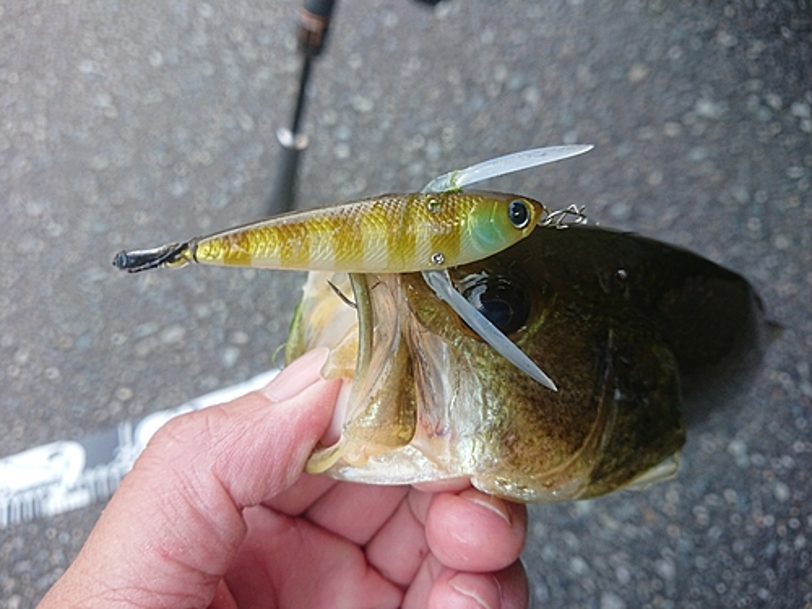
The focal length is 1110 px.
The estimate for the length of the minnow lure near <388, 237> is 85 mm.
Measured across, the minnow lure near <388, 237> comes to 15 mm.
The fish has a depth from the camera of 276 mm.
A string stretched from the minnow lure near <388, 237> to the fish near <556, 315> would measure 72 mm.
